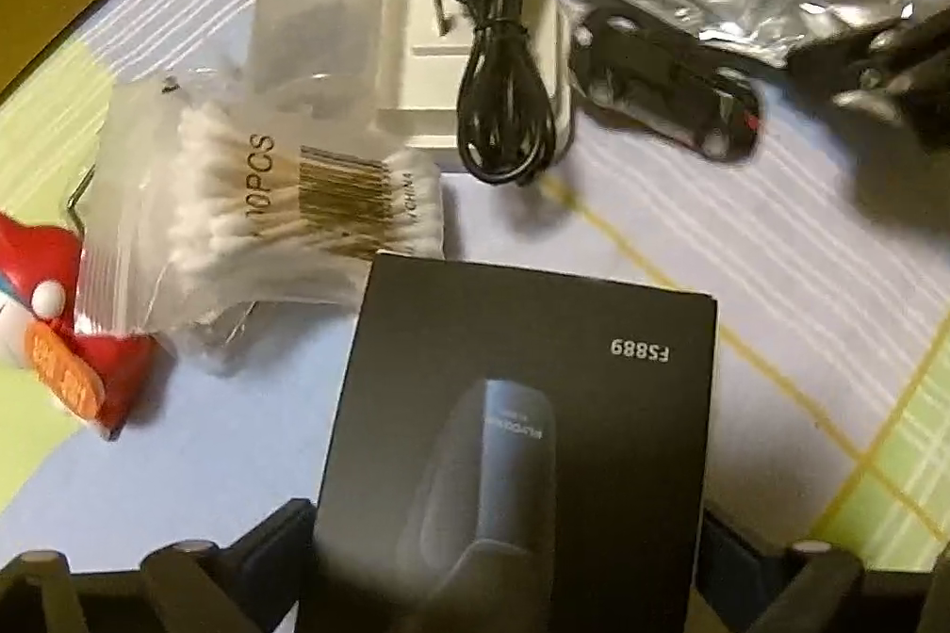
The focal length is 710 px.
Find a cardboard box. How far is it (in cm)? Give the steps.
Pixel: (511, 518)
Opposite edges: (324, 475), (699, 527)
Size in the image = √((699 − 324)² + (527 − 475)²) = 379 px
Real size ≈ 7.4 cm
Depth = focal length × real size / size in the image = 710 × 7.4 / 379 = 13.9 cm
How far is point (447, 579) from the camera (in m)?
0.123
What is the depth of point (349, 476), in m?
0.135
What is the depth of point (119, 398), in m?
0.172
